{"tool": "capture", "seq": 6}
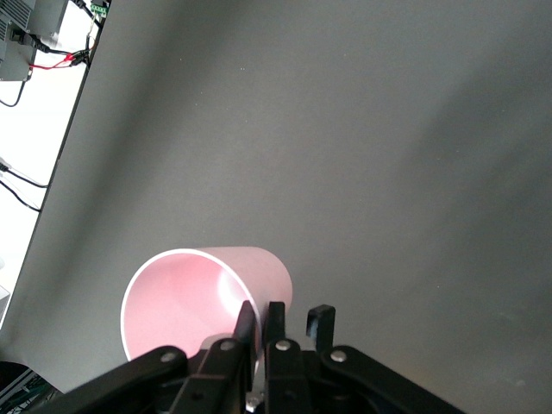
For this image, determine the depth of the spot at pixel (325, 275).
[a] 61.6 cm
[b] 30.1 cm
a
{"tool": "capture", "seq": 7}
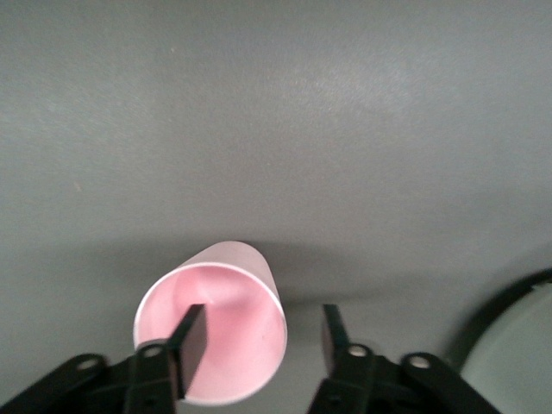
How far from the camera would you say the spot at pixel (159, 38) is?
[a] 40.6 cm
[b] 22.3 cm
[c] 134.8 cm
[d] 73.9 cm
b
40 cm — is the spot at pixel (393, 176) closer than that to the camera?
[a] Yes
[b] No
a
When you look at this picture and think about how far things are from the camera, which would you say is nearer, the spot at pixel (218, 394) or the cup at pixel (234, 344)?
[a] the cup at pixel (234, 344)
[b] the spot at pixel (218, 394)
b
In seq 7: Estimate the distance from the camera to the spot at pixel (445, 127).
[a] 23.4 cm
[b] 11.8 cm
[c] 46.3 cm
a
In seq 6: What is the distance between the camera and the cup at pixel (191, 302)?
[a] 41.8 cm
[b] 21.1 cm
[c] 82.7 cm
b
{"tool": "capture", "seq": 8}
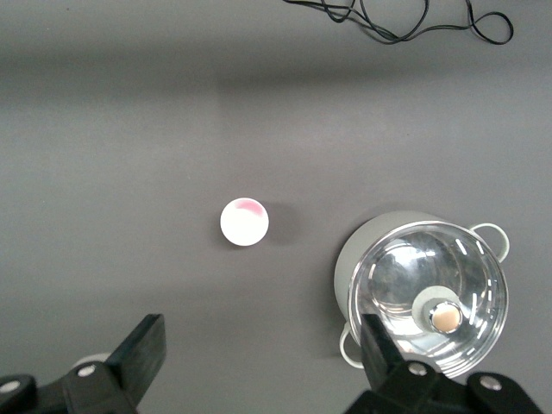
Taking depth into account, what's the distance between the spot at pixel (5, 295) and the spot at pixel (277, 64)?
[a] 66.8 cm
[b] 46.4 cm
a
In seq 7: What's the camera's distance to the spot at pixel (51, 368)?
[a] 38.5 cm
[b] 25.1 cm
b
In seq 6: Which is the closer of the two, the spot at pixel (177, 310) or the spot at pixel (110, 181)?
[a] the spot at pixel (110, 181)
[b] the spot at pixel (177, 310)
b
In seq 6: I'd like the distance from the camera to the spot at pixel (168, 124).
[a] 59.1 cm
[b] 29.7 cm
a
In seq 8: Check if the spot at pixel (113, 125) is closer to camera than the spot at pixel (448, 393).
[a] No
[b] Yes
a
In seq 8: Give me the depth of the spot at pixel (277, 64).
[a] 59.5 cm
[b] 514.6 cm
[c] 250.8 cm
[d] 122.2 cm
a
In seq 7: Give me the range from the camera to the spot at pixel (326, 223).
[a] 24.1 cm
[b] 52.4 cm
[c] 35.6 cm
a
